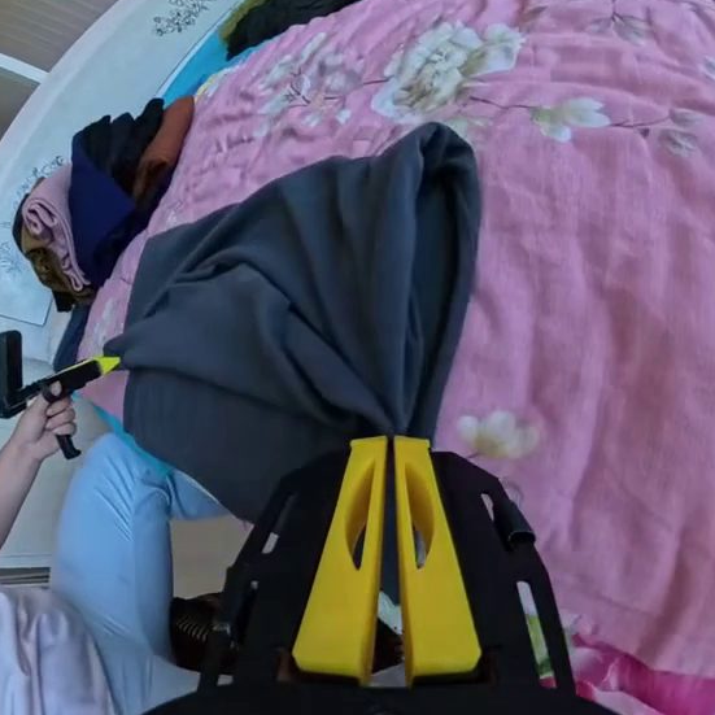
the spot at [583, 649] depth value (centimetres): 12
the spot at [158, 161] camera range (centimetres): 56
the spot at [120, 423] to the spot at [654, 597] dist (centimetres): 66
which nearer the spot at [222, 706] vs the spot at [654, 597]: spot at [222, 706]
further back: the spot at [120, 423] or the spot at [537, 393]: spot at [120, 423]
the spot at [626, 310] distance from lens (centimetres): 14
